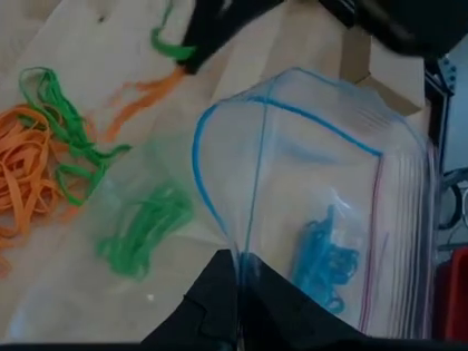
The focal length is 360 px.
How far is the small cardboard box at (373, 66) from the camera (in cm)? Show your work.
Physical size ~ 12.5 cm
Edges: (342, 51), (423, 92)
Size in pixels = sqrt((423 - 342)**2 + (92 - 51)**2) = 91 px
Depth = focal length * physical size / size in pixels = 360 * 12.5 / 91 = 49.5 cm
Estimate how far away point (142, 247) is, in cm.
32.1
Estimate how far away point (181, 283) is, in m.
0.333
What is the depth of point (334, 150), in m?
0.466
